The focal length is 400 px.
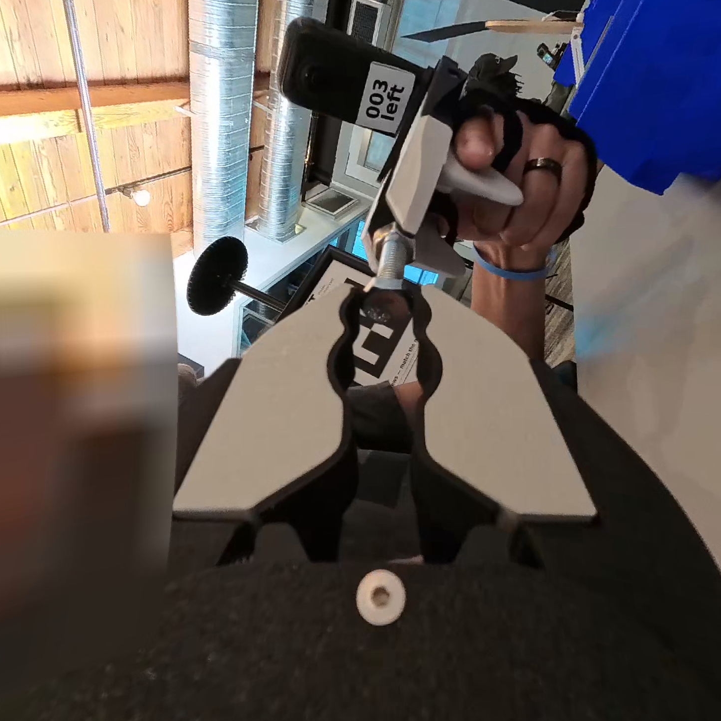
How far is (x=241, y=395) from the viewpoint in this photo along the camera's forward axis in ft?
0.286

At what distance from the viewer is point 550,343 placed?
2480 millimetres

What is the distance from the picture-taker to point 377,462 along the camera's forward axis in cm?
34.9

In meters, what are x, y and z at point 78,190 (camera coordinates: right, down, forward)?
(-1.899, -1.180, 2.756)

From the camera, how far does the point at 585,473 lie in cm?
6.8

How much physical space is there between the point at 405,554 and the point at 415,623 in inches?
11.06

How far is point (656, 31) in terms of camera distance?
0.202 metres

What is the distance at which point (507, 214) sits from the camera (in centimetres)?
21.3

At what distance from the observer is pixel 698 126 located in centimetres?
22.5

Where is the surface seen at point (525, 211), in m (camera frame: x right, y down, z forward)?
(0.093, -0.084, 0.210)

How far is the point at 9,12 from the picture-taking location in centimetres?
197.2

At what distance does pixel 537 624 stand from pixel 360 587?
21 mm

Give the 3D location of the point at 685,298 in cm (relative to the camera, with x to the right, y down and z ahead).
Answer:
(19.9, -3.9, 22.8)

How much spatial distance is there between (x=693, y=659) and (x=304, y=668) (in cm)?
4.5

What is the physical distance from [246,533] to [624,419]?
25.4 centimetres

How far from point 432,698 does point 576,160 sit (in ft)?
0.810

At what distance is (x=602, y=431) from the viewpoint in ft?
0.245
